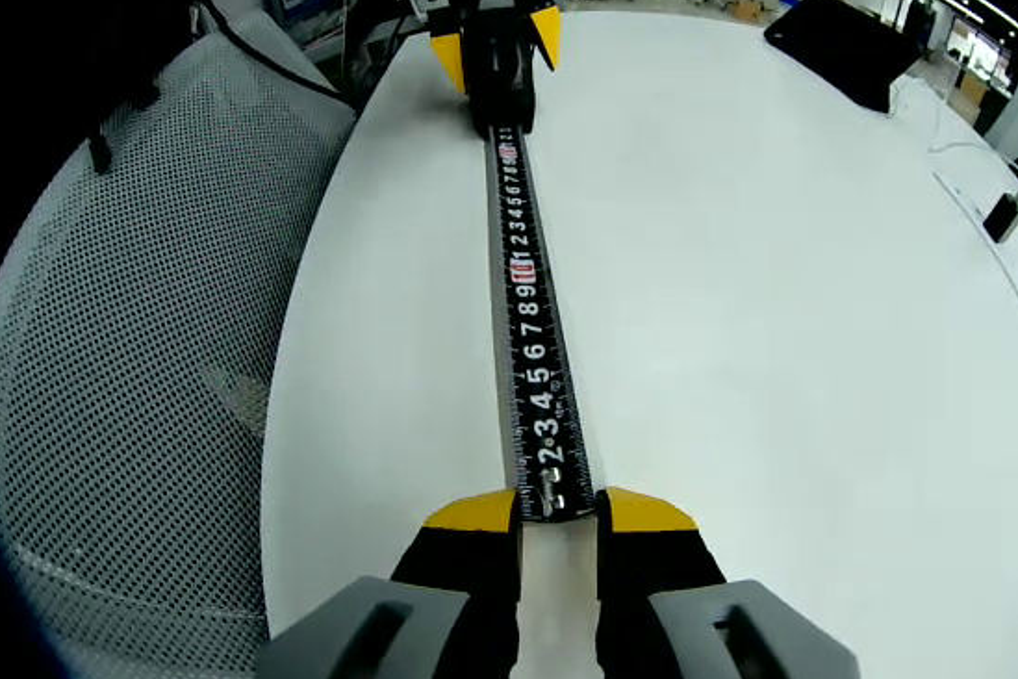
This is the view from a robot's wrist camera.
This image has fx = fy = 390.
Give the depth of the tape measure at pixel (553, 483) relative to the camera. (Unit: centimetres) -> 11.8 centimetres
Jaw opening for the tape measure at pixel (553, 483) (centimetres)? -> 2.5 centimetres
